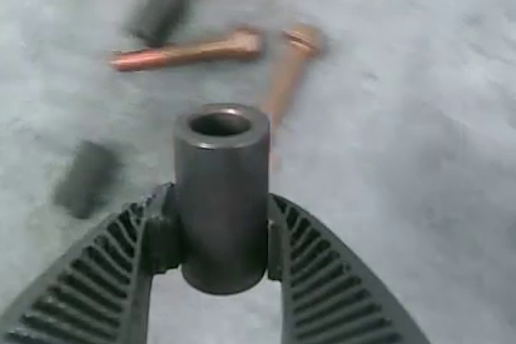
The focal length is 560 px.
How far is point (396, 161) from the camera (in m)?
0.250
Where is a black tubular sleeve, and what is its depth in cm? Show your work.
Location: (222, 188)
Edge pixels: (222, 104), (222, 294)
Size in pixels = 294 - 104 = 190 px
Real size ≈ 4.2 cm
Distance = focal length · real size / size in pixels = 560 · 4.2 / 190 = 12.4 cm
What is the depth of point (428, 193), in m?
0.243
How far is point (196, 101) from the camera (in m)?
0.276
